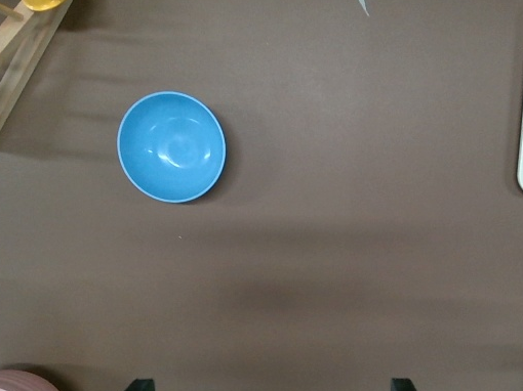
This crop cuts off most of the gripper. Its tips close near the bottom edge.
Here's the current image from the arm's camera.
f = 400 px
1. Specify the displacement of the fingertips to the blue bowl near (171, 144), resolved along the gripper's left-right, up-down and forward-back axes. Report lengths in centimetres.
left: 16.2 cm / up: 15.3 cm / forward: 38.3 cm
